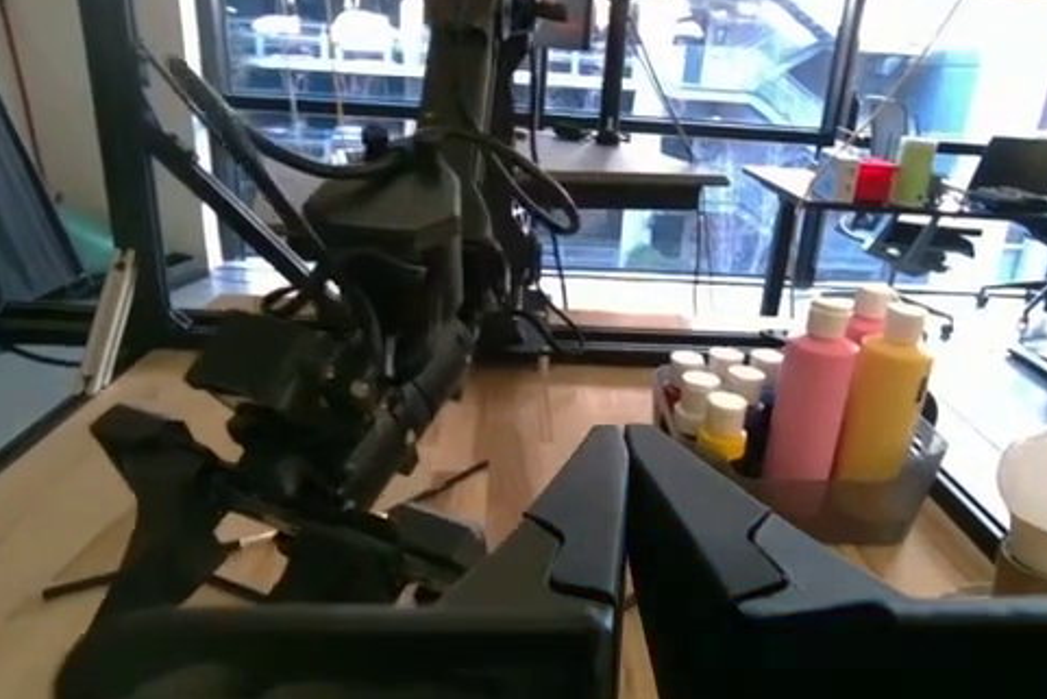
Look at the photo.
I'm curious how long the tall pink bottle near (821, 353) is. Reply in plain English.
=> Taking its longest dimension, the tall pink bottle near (821, 353) measures about 130 mm.
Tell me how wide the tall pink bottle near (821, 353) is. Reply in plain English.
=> To grasp the tall pink bottle near (821, 353), the gripper must open about 47 mm.
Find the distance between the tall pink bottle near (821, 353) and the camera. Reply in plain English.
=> The tall pink bottle near (821, 353) appears at a camera distance of 485 mm.
